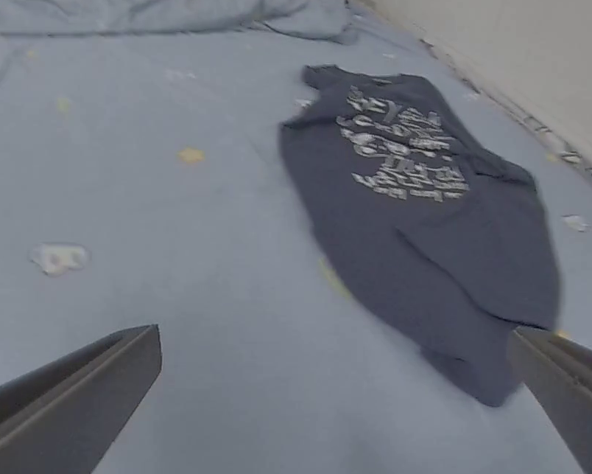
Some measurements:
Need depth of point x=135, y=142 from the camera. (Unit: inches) approx. 17.1in
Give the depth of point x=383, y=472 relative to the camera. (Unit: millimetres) approx. 221mm
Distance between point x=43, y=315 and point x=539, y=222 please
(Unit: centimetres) approx. 51.7cm
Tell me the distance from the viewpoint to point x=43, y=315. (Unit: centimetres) approx. 25.8cm
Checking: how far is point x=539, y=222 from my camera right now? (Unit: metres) approx. 0.422m
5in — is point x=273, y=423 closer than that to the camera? no
